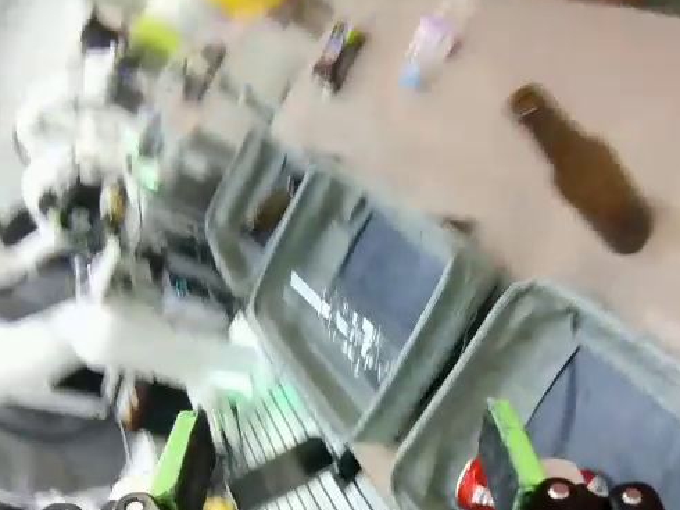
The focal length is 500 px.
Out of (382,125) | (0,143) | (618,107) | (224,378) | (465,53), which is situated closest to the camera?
(618,107)

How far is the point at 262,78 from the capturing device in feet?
7.228

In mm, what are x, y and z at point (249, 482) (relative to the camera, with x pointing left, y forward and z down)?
(134, 686, 335)

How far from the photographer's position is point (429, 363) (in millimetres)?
448

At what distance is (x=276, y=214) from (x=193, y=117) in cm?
141.2

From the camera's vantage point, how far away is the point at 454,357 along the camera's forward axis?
0.458m

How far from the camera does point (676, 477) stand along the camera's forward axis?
0.926 ft

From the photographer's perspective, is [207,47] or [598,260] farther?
[207,47]

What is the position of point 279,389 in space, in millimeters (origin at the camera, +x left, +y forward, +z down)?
(119, 962, 264)

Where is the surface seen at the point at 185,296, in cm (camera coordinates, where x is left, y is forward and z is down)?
(78.5, 247.2, 20.6)

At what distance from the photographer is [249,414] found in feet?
3.296

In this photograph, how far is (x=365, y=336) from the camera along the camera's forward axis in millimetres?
601

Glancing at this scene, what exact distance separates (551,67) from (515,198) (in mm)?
168

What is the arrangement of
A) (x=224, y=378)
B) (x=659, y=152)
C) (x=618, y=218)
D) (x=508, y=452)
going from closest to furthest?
(x=508, y=452), (x=618, y=218), (x=659, y=152), (x=224, y=378)

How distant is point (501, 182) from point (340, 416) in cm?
30.4

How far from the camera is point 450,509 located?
409 mm

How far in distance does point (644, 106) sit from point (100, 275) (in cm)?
92.6

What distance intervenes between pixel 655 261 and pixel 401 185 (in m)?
0.359

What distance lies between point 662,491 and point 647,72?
0.384 m

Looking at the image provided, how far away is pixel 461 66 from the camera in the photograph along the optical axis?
25.30 inches

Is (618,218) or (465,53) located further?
(465,53)

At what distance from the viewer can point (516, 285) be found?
37.0 centimetres
